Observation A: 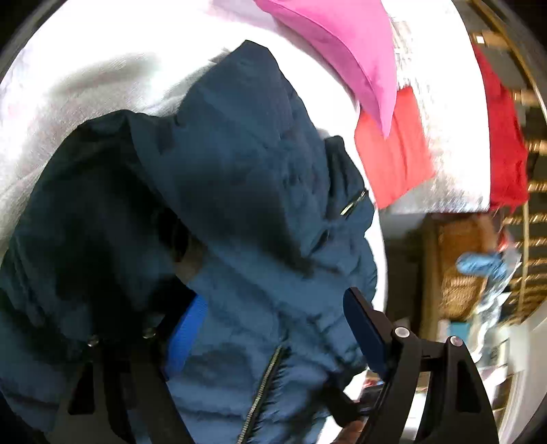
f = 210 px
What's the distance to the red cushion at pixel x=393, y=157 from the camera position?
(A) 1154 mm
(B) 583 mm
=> B
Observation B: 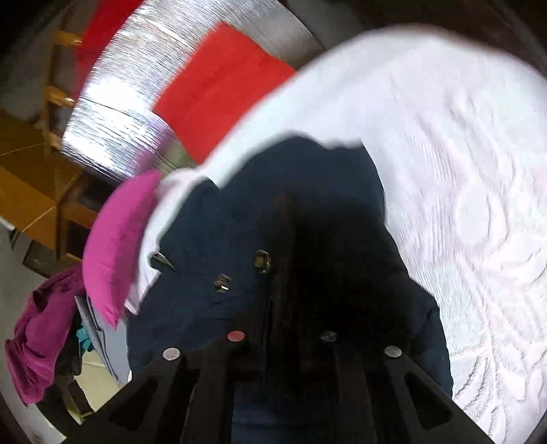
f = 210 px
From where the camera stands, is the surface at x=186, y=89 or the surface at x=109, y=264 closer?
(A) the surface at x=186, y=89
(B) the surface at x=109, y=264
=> B
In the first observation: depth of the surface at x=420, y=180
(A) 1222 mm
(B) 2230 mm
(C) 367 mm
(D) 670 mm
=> D
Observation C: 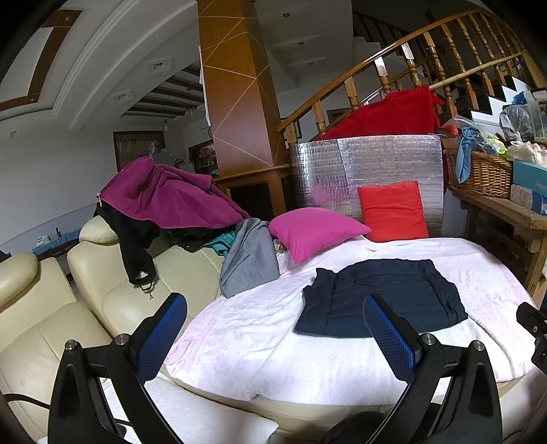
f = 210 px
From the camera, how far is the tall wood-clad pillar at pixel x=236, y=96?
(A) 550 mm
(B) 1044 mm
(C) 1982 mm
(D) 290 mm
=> B
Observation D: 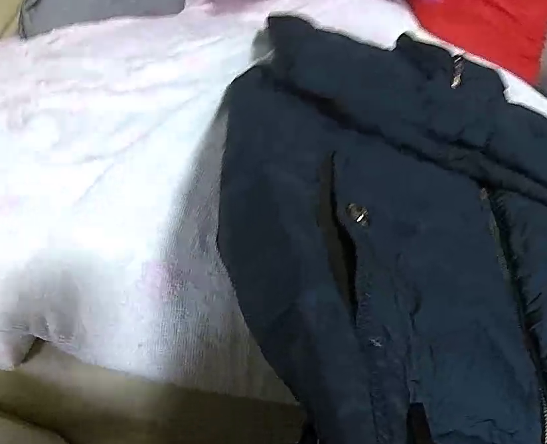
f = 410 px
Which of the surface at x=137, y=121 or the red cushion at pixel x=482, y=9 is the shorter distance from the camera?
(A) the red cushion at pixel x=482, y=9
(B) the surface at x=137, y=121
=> B
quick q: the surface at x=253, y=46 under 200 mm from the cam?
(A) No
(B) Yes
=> A
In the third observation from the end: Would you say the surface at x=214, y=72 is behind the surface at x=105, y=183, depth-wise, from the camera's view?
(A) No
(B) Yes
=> A
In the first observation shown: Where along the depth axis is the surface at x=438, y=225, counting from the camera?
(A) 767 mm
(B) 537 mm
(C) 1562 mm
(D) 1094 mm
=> A
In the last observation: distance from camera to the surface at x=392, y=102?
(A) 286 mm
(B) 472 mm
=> A
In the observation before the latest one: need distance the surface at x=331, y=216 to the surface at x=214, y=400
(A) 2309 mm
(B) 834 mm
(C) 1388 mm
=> B
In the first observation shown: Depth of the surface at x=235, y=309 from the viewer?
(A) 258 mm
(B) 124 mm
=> B
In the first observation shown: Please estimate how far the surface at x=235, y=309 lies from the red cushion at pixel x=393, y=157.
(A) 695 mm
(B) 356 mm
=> A
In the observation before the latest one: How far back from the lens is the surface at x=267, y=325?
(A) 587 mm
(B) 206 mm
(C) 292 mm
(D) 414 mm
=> A
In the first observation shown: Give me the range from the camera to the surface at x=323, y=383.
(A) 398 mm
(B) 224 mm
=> B
